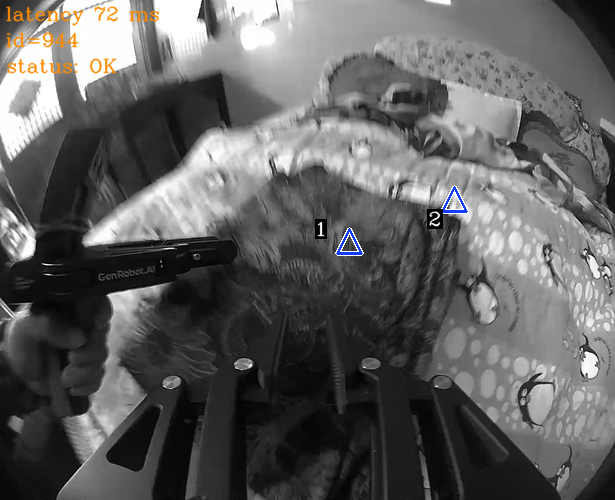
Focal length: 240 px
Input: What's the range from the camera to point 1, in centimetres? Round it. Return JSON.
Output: {"value_cm": 21}
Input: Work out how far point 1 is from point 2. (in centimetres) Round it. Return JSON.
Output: {"value_cm": 13}
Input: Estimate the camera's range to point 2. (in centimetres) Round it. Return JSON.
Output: {"value_cm": 21}
